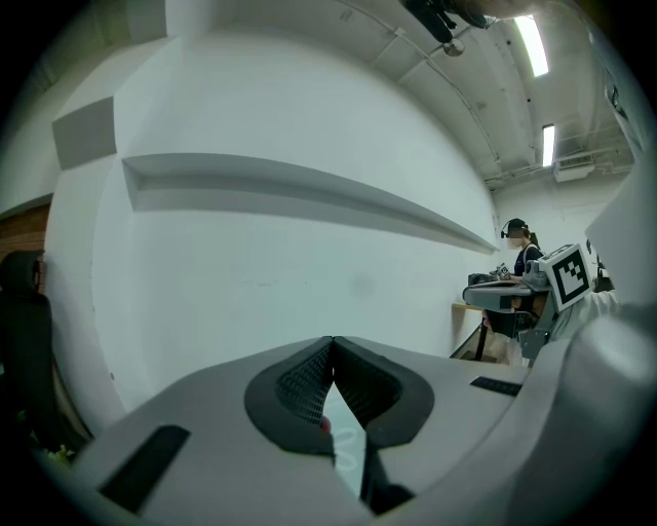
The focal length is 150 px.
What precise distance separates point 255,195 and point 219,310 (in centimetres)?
47.8

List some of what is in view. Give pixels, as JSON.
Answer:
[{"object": "tablecloth", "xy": [349, 456]}]

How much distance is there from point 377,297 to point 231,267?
732 millimetres

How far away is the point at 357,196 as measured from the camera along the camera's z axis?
0.760m

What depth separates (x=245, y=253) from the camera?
1.828 feet

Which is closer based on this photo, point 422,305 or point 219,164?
point 219,164

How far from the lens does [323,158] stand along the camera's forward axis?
1.768 ft

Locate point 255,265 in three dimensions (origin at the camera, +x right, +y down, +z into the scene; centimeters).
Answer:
(-29.0, 1.5, 57.1)

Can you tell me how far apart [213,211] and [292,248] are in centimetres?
35.3

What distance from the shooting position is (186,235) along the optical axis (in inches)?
17.93

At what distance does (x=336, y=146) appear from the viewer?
57.0 cm

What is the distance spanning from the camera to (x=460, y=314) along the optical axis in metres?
1.438

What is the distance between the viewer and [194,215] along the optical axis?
470mm

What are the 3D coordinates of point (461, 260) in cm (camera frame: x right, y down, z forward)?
(152.2, -1.6, 146.9)

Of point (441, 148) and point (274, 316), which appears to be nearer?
point (274, 316)

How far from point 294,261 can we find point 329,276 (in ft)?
0.581

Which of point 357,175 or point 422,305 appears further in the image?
point 422,305

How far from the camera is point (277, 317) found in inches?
23.52
